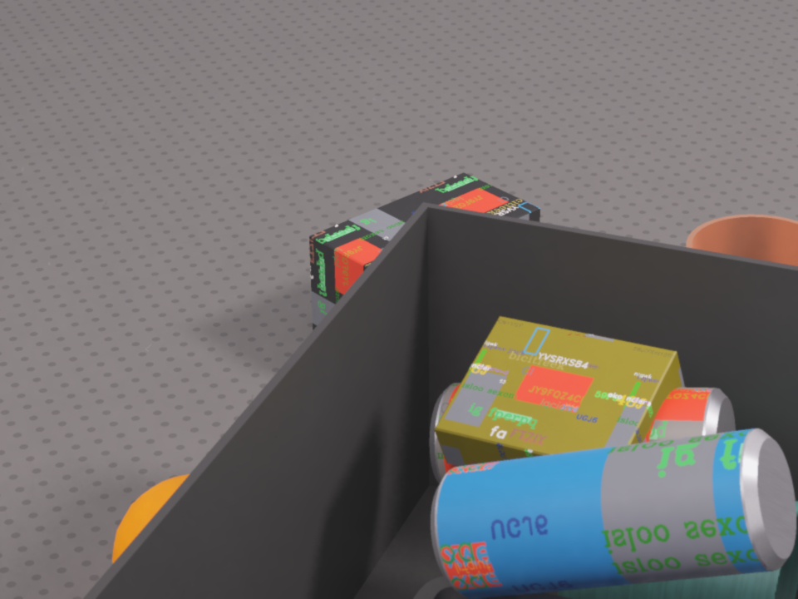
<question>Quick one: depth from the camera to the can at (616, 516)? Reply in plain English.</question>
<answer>As far as I can tell, the can at (616, 516) is 71.9 cm from the camera.</answer>
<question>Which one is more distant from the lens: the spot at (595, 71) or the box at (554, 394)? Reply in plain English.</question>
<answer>Depth comparison of the spot at (595, 71) and the box at (554, 394): the farther is the spot at (595, 71).</answer>
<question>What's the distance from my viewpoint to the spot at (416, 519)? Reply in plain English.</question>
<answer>The spot at (416, 519) lies at roughly 100.9 cm from the camera.</answer>
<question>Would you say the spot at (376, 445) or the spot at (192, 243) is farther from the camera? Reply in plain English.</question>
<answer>Comparing the spot at (376, 445) with the spot at (192, 243), the object at greater depth is the spot at (192, 243).</answer>
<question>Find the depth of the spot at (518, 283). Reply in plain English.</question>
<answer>The distance between the lens and the spot at (518, 283) is 95.4 cm.</answer>
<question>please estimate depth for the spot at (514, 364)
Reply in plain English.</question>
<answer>The distance between the lens and the spot at (514, 364) is 88.4 cm.</answer>
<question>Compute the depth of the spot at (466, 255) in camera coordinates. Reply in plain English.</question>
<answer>The estimated depth of the spot at (466, 255) from the camera is 95.8 cm.</answer>
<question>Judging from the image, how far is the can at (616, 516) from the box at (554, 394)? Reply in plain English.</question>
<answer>The direct distance between the can at (616, 516) and the box at (554, 394) works out to 15.2 cm.</answer>
